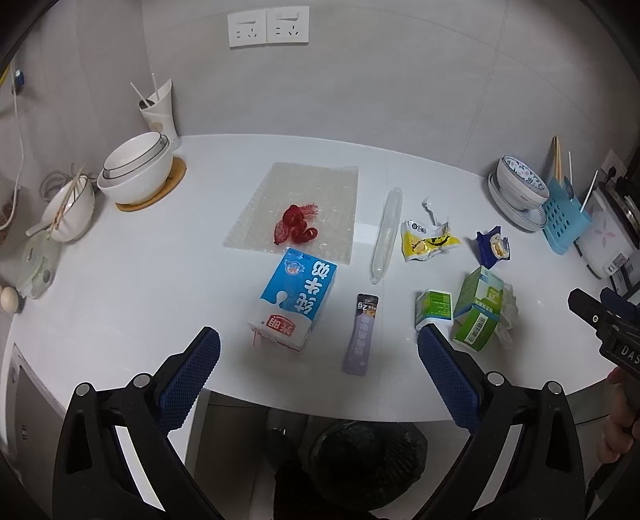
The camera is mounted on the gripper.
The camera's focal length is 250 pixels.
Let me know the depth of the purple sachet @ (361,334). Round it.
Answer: Maybe 29 cm.
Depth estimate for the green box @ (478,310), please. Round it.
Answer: The green box @ (478,310) sits about 26 cm away.
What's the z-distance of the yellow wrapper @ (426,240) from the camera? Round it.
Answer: That's 35 cm.
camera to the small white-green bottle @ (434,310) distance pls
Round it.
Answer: Somewhere near 27 cm.
